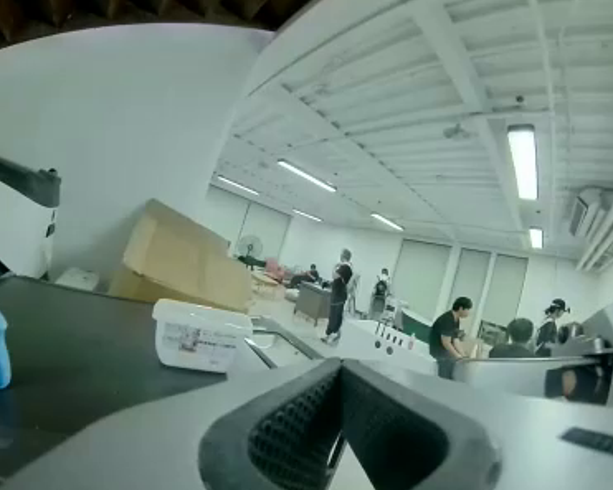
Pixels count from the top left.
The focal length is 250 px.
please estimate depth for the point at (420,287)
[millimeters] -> 4670 mm.
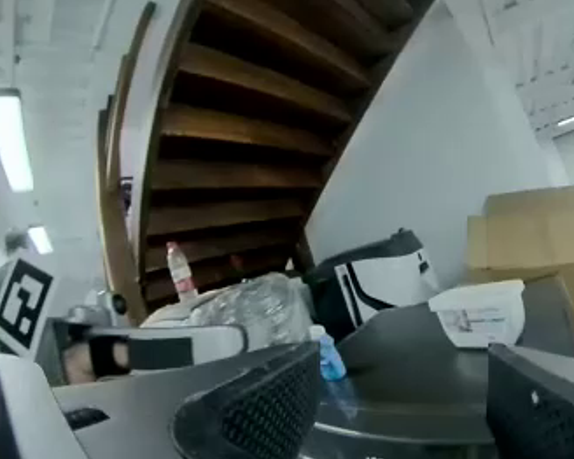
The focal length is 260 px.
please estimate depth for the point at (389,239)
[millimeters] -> 1319 mm.
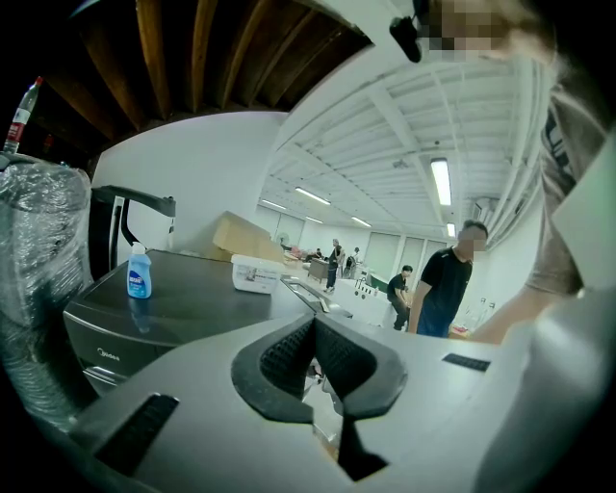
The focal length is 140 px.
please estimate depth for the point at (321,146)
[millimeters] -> 2173 mm.
